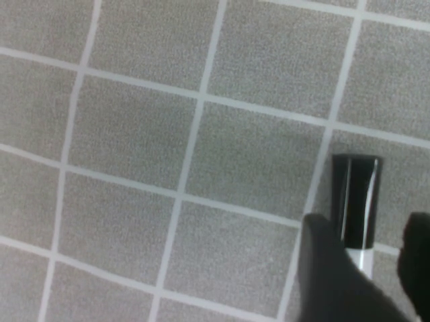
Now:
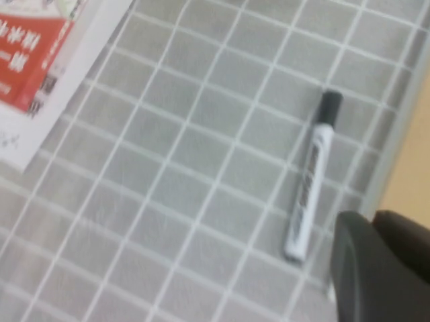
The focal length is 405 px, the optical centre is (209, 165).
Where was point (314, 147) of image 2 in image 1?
hidden
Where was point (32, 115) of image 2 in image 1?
out of view
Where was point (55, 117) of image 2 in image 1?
out of view
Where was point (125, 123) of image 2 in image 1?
out of view
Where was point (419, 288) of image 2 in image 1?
on the gripper
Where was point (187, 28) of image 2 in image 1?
[12, 38]
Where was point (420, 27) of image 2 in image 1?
out of view
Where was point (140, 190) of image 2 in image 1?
out of view
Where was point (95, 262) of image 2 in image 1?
out of view
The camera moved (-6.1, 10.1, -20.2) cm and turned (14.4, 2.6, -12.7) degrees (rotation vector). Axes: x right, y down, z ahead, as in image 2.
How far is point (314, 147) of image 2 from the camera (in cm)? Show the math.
In image 1: hidden, so can't triangulate
Depth by eye ≈ 34.2 cm
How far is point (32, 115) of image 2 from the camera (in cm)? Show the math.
In image 1: out of view, so can't triangulate
Depth by eye ≈ 38.0 cm
